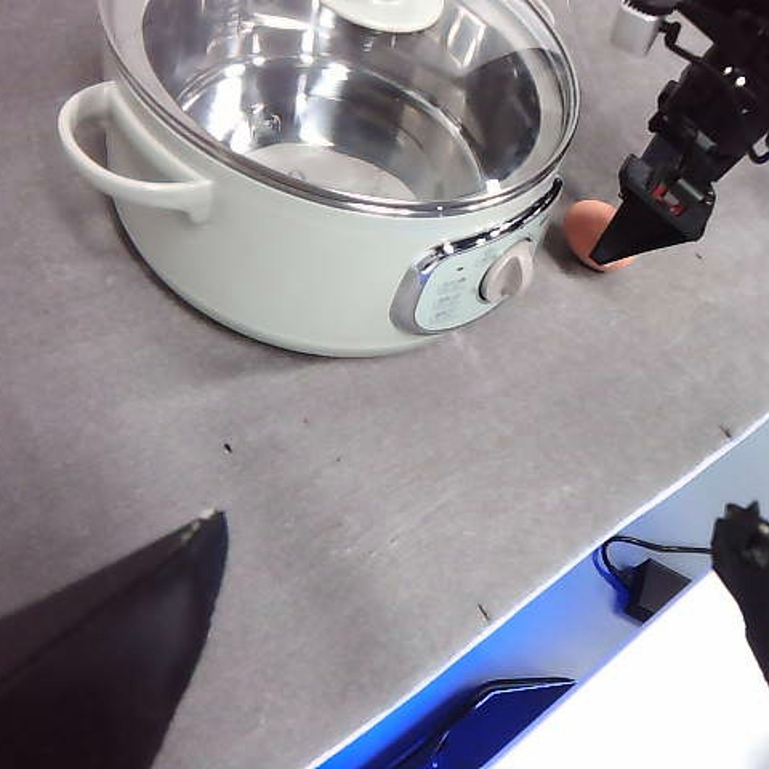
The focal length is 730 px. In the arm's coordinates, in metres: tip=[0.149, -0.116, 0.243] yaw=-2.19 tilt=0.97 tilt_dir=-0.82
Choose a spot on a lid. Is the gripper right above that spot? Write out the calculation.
Lid: pixel (439, 119)
Going straight down, the gripper lands at: (327, 737)
Offset right in the image ≈ 0.029 m
Offset up in the image ≈ 0.364 m
Image right, in the arm's axes = (cos(yaw), sin(yaw)) = (cos(-2.19), sin(-2.19)) = (-0.580, -0.814)
Image up, in the arm's axes = (-sin(yaw), cos(yaw)) = (0.814, -0.580)
Move = offset right · image right + offset up · image up = 0.029 · (-0.580, -0.814) + 0.364 · (0.814, -0.580) = (0.279, -0.235) m
Target = tip + move = (0.149, -0.116) + (0.279, -0.235) = (0.428, -0.351) m
Distance to move = √(0.279² + (-0.235)²) = 0.365 m
Lined up (within 0.02 m)? 0.365 ≥ 0.02, so no
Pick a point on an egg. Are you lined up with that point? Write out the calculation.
Egg: pixel (588, 217)
Going straight down, the gripper lands at: (327, 737)
Offset right in the image ≈ 0.149 m
Offset up in the image ≈ 0.342 m
Image right, in the arm's axes = (cos(yaw), sin(yaw)) = (cos(-2.19), sin(-2.19)) = (-0.580, -0.814)
Image up, in the arm's axes = (-sin(yaw), cos(yaw)) = (0.814, -0.580)
Move = offset right · image right + offset up · image up = 0.149 · (-0.580, -0.814) + 0.342 · (0.814, -0.580) = (0.192, -0.320) m
Target = tip + move = (0.149, -0.116) + (0.192, -0.320) = (0.341, -0.436) m
Distance to move = √(0.192² + (-0.320)²) = 0.373 m
Lined up (within 0.02 m)? 0.373 ≥ 0.02, so no
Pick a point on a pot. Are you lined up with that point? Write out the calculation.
Pot: pixel (375, 124)
Going straight down, the gripper lands at: (327, 737)
Offset right in the image ≈ -0.011 m (measured parallel to the ground, though from here the point appears right of the landing spot)
Offset up in the image ≈ 0.365 m
Image right, in the arm's axes = (cos(yaw), sin(yaw)) = (cos(-2.19), sin(-2.19)) = (-0.580, -0.814)
Image up, in the arm's axes = (-sin(yaw), cos(yaw)) = (0.814, -0.580)
Move = offset right · image right + offset up · image up = -0.011 · (-0.580, -0.814) + 0.365 · (0.814, -0.580) = (0.303, -0.203) m
Target = tip + move = (0.149, -0.116) + (0.303, -0.203) = (0.452, -0.319) m
Distance to move = √(0.303² + (-0.203)²) = 0.365 m
Lined up (within 0.02 m)? 0.365 ≥ 0.02, so no
